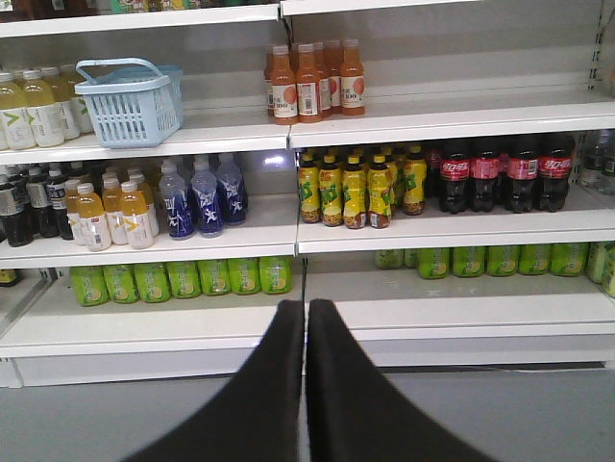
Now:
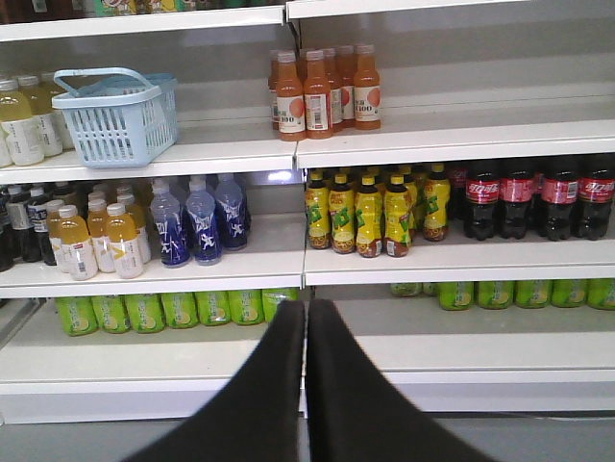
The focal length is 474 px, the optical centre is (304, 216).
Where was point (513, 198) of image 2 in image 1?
[482, 175]
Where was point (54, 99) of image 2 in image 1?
[77, 86]
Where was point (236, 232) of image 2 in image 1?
[236, 208]
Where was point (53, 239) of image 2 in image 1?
[71, 214]
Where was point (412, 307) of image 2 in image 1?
[395, 277]
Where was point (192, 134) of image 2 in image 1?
[195, 120]
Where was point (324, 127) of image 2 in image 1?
[314, 112]
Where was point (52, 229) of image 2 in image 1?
[70, 205]
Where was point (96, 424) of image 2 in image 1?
[109, 384]
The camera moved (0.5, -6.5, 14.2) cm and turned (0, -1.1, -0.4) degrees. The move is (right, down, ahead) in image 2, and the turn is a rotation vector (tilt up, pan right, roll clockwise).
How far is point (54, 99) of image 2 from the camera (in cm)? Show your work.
Same point in image 1: (77, 86)
Lens distortion: small
Without the rotation = (77, 86) rotated by (0, 1.1, 0.4) degrees = (89, 86)
Parallax in x = 89 - 54 = 35 px
Pixels from centre = 89 - 304 = -215 px
Depth = (focal length × move right - pixels from centre × move ahead) / parallax = (474 × 0.5 - (-215) × 14.2) / 35 = (237 - (-3053)) / 35 = 3290 / 35 = 94.0 cm
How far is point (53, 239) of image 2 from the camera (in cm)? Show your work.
Same point in image 1: (71, 214)
Lens distortion: small
Without the rotation = (71, 214) rotated by (0, 1.1, 0.4) degrees = (82, 212)
Parallax in x = 82 - 53 = 29 px
Pixels from centre = 82 - 304 = -222 px
Depth = (focal length × move right - pixels from centre × move ahead) / parallax = (474 × 0.5 - (-222) × 14.2) / 29 = (237 - (-3152.4)) / 29 = 3389.4 / 29 = 116.9 cm
